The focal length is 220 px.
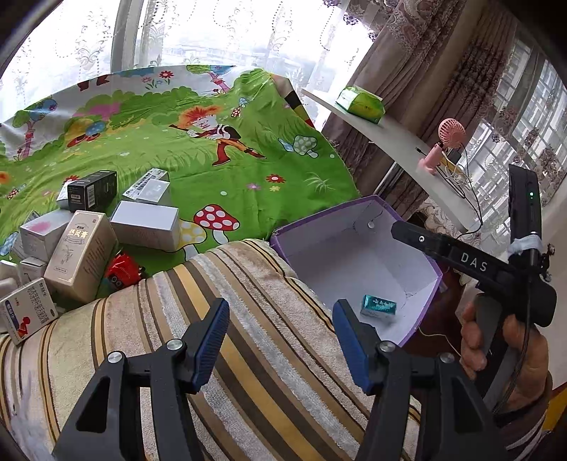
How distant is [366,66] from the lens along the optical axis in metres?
0.66

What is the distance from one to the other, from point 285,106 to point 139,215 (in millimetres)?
405

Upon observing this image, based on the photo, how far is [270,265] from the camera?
0.674 feet

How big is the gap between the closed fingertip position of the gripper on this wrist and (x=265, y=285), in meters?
0.05

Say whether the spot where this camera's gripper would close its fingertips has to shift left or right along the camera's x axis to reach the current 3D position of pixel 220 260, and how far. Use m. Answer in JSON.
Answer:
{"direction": "left", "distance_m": 0.054}

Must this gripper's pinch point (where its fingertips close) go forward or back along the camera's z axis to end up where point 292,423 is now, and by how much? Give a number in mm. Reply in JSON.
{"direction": "back", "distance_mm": 37}

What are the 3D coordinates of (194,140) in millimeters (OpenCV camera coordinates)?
(-182, -223, 403)

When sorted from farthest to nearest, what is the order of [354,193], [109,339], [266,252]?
[354,193], [266,252], [109,339]

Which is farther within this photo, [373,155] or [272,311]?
[373,155]

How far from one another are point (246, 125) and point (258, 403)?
20.03 inches

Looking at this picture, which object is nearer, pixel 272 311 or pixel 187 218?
pixel 272 311

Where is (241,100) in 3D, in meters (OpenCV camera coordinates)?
(-0.094, -0.356, 0.449)

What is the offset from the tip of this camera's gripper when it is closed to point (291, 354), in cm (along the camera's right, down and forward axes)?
(0.8, 3.7, 0.0)

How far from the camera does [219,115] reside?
470 mm

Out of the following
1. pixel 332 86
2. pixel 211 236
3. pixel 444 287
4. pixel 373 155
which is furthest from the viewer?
pixel 444 287

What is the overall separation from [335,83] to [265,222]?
873 mm

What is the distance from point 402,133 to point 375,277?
653mm

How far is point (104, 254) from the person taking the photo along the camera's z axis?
0.20m

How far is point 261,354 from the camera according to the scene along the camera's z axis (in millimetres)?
125

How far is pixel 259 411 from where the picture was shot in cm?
9.6

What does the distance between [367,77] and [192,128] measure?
2.577 feet

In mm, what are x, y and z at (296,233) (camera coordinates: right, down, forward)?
(28, -19, 353)

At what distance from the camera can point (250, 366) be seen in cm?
11.7

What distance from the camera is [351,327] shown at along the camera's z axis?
0.289 feet

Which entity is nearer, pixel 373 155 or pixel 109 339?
pixel 109 339

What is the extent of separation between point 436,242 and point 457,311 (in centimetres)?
158.0

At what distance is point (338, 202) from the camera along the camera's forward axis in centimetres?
40.4
